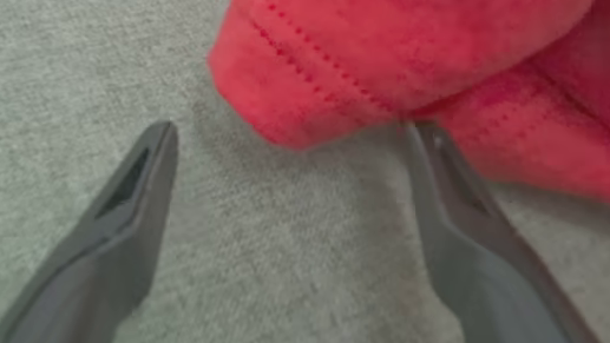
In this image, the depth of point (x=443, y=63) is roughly 9.2 cm.
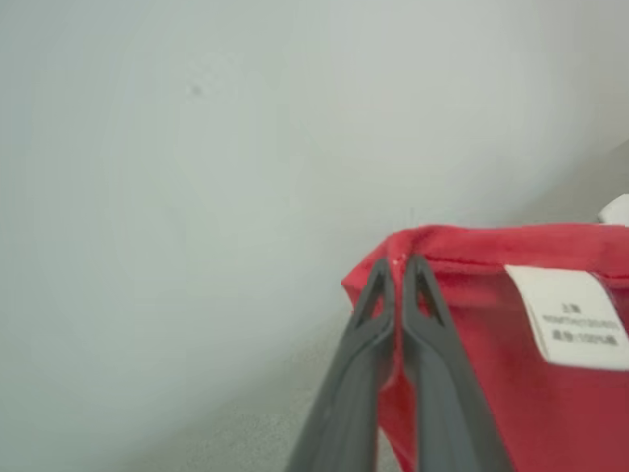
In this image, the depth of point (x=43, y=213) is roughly 38.5 cm.
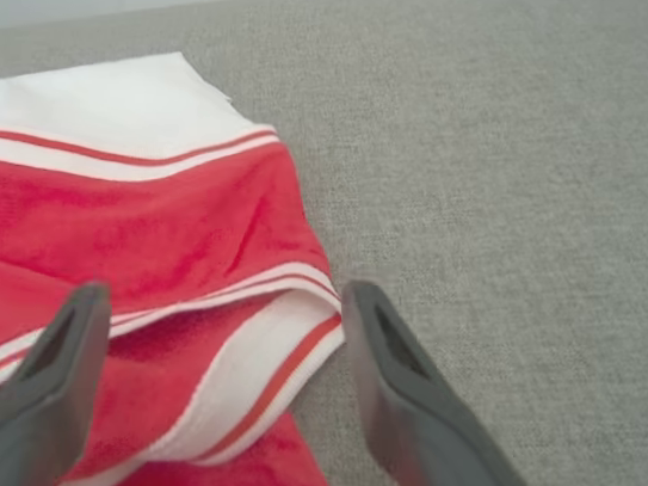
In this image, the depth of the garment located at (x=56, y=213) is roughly 16.6 cm.
